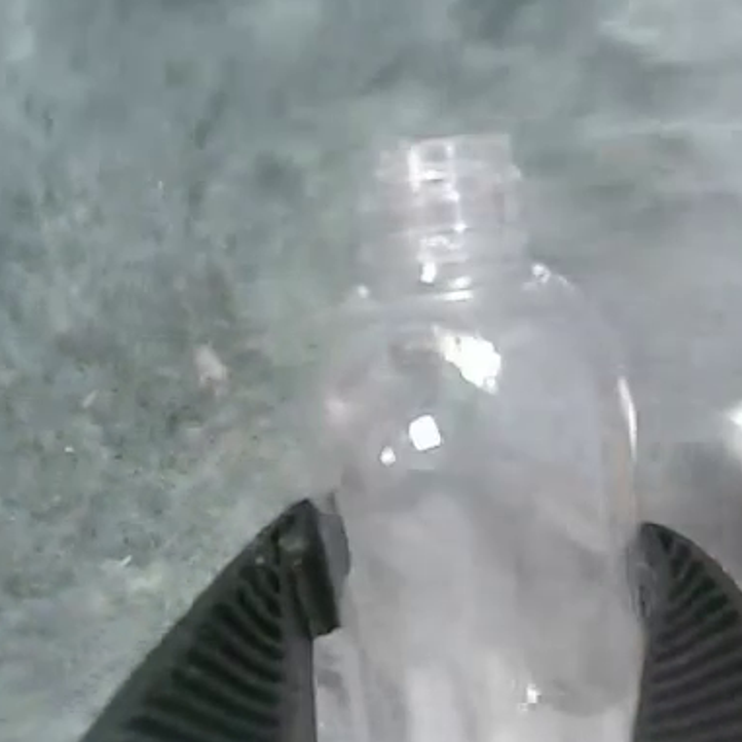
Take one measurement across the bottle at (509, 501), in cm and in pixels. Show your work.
Actual span ≈ 5.5 cm
Edge pixels: (339, 508), (631, 497)
Span in the image = √((631 - 339)² + (508 - 497)²) = 292 px
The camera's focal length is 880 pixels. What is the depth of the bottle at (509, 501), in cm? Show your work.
Depth = focal length · actual span / span in the image = 880 · 5.5 / 292 = 16.6 cm
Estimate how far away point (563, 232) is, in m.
0.163
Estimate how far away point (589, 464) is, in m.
0.162
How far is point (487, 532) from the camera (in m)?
0.157
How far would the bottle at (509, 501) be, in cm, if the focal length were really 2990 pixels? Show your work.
Depth = focal length · actual span / span in the image = 2990 · 5.5 / 292 = 56.3 cm
